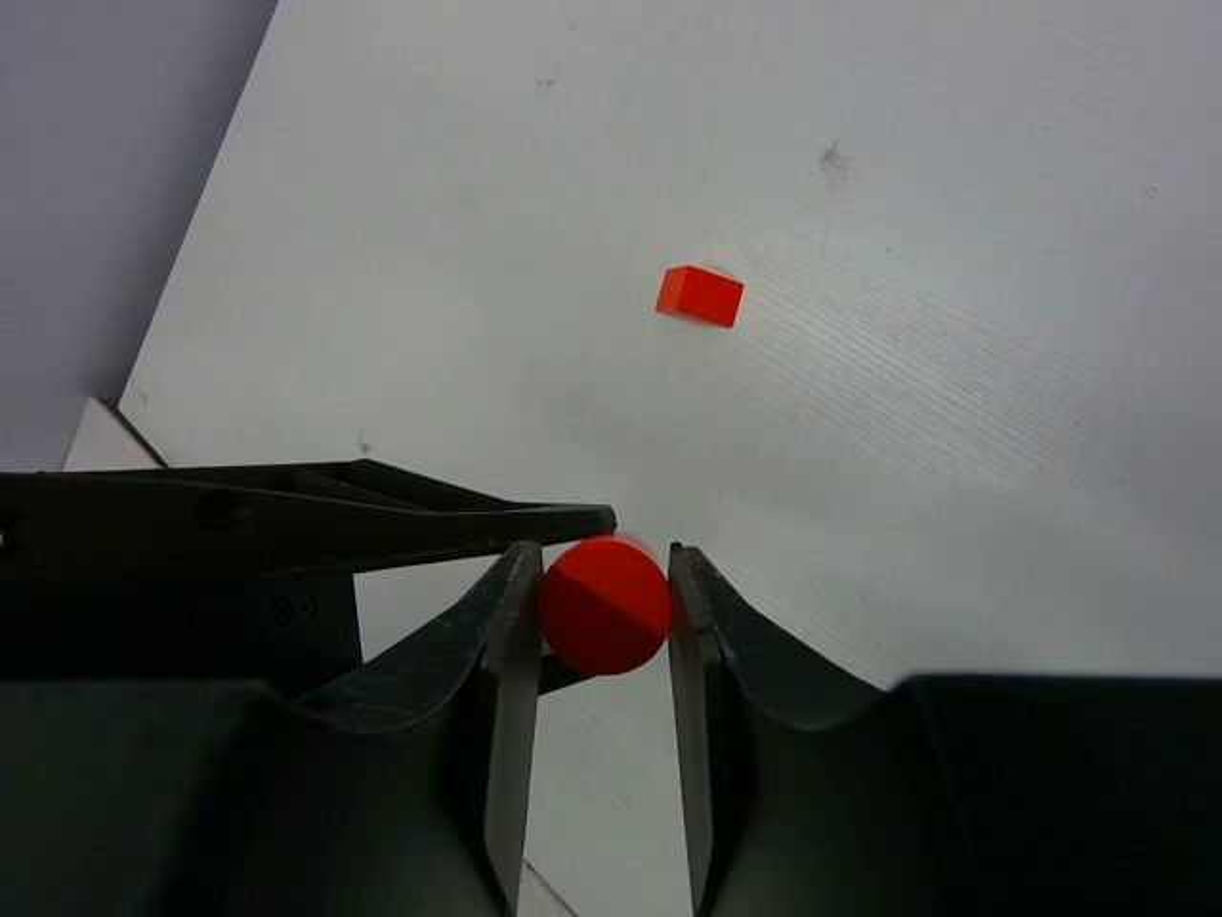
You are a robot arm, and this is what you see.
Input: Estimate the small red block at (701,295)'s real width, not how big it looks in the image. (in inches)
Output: 1.0 inches, roughly.
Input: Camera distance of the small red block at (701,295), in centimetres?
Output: About 40.3 centimetres.
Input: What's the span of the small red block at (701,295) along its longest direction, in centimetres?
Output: Approximately 4.3 centimetres.
